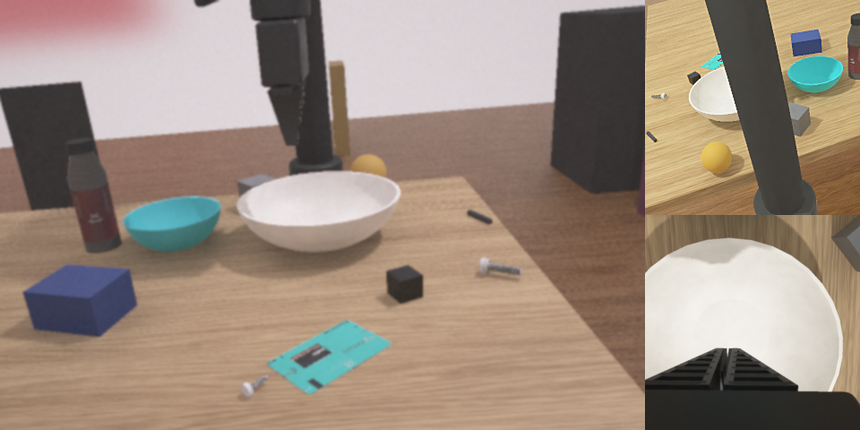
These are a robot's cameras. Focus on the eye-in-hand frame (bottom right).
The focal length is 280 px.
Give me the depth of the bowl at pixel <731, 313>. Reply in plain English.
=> 10.7 inches or so.
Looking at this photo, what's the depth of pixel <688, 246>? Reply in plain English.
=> Maybe 8.1 inches.
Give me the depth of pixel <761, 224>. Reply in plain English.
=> I'd estimate 10.0 inches.
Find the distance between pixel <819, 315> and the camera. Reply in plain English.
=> Its depth is about 9.6 inches.
